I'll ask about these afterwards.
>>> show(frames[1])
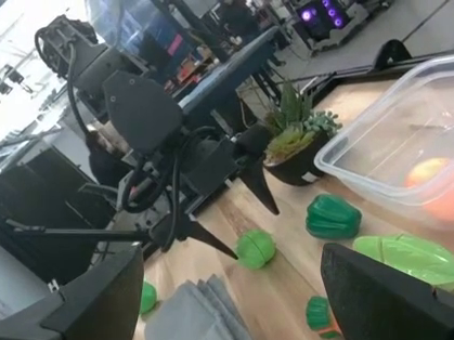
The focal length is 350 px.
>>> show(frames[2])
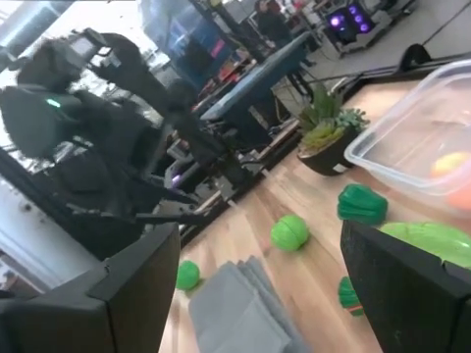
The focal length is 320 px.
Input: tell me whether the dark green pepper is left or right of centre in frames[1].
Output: right
